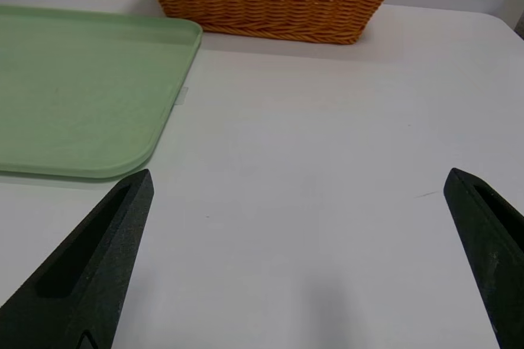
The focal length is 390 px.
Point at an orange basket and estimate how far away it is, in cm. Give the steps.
Location: (274, 10)
Opposite edges: (165, 13), (373, 13)
Size in pixels = 373 - 165 = 208 px
Physical size ≈ 23.1 cm
Depth = focal length * physical size / size in pixels = 390 * 23.1 / 208 = 43.3 cm
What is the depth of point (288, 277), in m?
0.21
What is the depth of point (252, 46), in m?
0.42
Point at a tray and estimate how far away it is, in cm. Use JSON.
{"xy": [19, 90], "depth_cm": 33.0}
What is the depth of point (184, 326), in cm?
19.0
